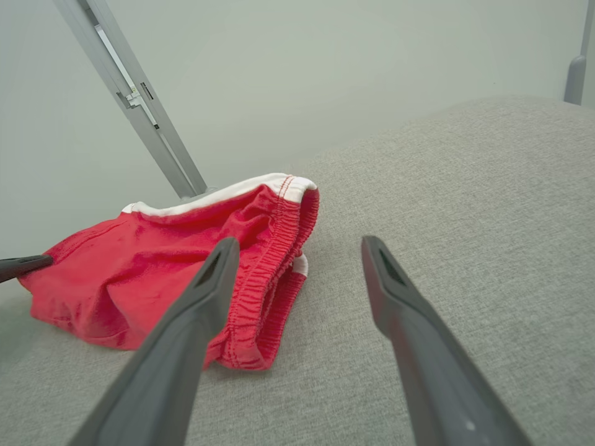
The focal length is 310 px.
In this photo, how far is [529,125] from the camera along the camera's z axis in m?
0.318

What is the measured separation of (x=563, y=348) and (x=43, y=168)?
88.8 cm

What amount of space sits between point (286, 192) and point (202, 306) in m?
0.119

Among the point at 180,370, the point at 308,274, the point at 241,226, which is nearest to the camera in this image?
the point at 180,370

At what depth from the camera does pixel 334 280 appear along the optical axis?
0.219m

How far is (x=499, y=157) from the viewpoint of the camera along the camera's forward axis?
28.4 cm

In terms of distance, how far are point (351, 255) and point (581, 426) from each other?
0.486 ft

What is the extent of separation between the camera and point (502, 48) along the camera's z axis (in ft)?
2.219

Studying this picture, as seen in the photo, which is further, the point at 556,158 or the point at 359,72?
the point at 359,72

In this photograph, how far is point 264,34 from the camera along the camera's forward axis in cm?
58.8

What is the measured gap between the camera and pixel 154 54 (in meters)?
0.579

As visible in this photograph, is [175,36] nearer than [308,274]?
No

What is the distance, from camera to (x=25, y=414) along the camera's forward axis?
20.3 centimetres

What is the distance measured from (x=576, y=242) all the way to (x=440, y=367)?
196 mm

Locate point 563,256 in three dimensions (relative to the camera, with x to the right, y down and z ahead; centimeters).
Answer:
(16.2, 2.1, 18.7)

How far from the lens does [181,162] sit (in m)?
0.709

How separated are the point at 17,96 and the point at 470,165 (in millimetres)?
805

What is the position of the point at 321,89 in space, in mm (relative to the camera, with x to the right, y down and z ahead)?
(52, -290, 663)

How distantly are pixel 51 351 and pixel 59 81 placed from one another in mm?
576

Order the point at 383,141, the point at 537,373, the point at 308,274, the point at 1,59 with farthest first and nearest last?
the point at 1,59
the point at 383,141
the point at 308,274
the point at 537,373

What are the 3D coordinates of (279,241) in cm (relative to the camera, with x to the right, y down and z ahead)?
(-1.1, 1.2, 19.0)

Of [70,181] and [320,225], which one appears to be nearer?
[320,225]

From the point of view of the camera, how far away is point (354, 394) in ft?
0.523
